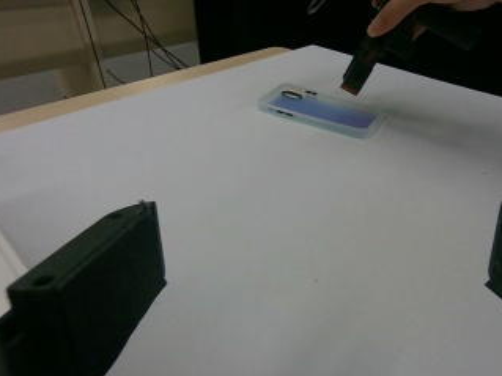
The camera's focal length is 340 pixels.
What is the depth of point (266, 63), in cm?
59.5
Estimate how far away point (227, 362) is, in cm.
18.2
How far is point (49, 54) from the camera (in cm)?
146.5
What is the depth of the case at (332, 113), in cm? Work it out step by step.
True size: about 15.9 cm
Opposite edges: (265, 94), (376, 126)
Apparent size = sqrt((376 - 265)^2 + (126 - 94)^2) = 116 px
Distance from the camera = focal length * true size / apparent size = 340 * 15.9 / 116 = 46.6 cm
